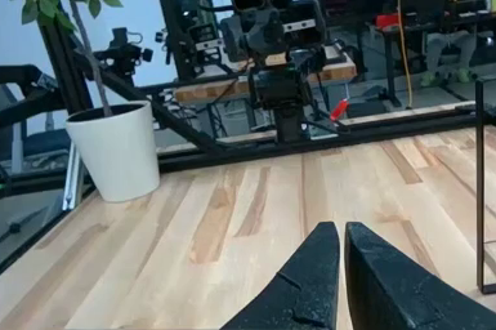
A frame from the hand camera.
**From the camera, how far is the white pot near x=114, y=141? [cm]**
62.9 centimetres

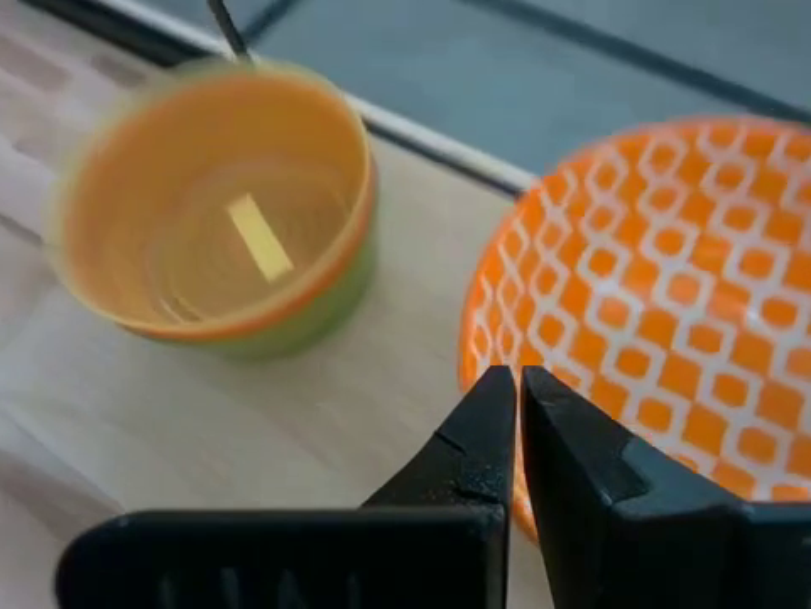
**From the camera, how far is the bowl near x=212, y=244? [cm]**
23.8 centimetres

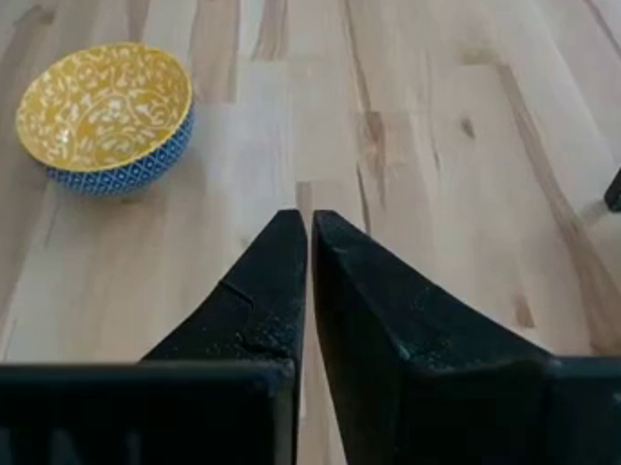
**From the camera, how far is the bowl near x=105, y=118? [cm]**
45.2 centimetres

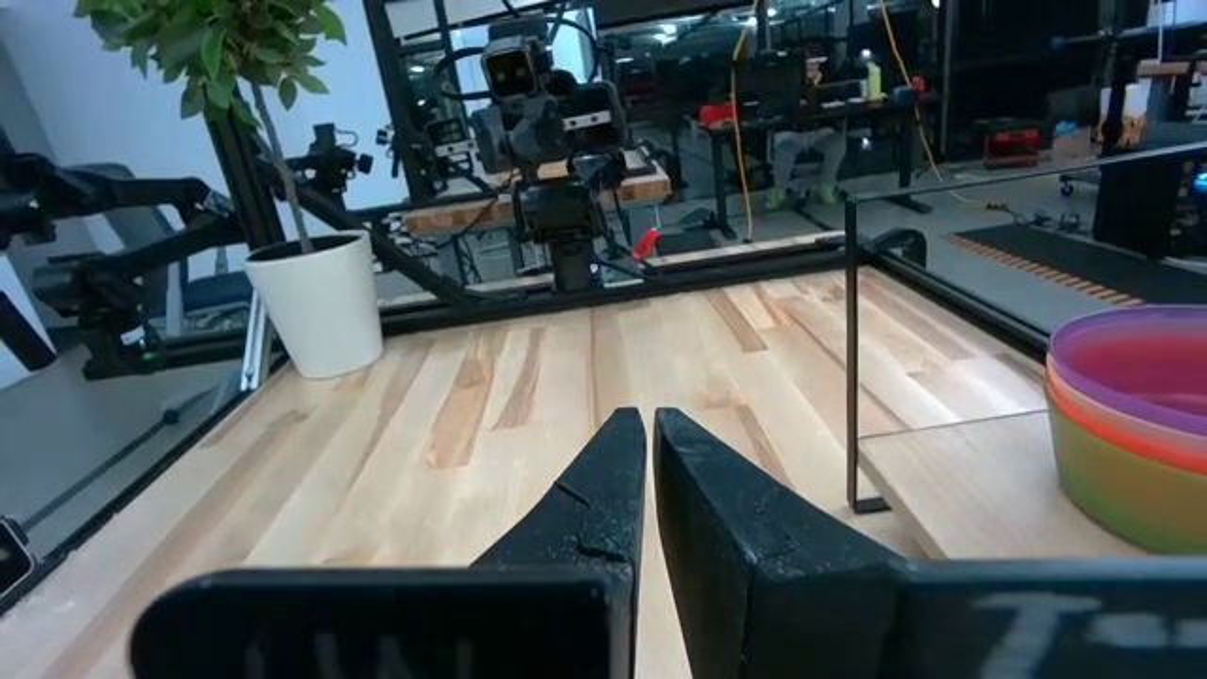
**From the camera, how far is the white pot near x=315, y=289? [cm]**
62.9 centimetres

